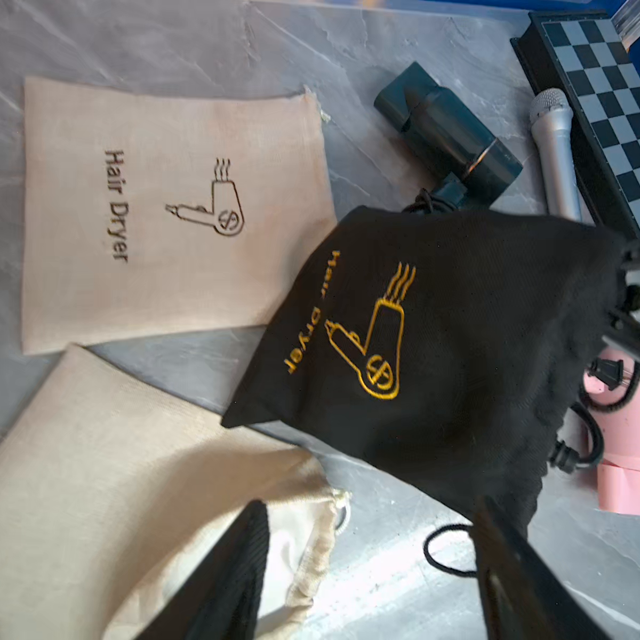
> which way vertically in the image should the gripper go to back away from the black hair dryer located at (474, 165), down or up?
down
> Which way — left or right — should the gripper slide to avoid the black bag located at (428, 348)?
left
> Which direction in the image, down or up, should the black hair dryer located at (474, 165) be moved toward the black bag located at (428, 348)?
down
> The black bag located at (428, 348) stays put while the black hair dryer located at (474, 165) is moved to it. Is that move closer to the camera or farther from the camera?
closer
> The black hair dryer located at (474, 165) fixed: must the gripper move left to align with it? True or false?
false
